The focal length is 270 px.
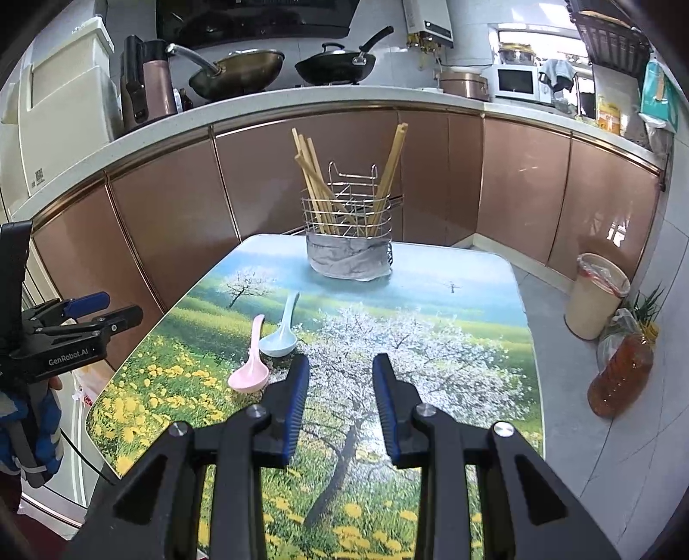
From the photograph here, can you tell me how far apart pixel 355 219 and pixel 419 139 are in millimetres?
628

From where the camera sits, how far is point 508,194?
101.4 centimetres

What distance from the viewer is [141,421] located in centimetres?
24.3

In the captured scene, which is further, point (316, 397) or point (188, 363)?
point (188, 363)

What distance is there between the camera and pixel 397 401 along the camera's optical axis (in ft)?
0.263

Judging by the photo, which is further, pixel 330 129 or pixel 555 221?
pixel 555 221

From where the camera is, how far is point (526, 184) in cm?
91.0

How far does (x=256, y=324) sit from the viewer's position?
0.358 metres

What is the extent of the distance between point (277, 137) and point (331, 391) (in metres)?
0.565

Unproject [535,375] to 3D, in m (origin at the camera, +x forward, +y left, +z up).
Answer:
(0.246, -0.236, -0.103)

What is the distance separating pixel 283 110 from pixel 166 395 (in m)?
0.623

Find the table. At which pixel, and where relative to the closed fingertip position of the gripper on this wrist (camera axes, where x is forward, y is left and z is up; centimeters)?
(495, 284), offset (25.7, -25.6, 4.5)

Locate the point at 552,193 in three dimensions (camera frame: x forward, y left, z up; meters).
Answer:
(0.812, -0.911, 0.419)

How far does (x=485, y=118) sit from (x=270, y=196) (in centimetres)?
106.5

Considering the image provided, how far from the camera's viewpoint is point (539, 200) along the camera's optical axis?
34.94 inches

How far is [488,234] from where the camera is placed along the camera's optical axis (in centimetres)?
122.8

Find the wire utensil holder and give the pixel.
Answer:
[350,241]

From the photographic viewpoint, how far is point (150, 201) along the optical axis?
446 mm

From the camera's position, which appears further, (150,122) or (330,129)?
(330,129)
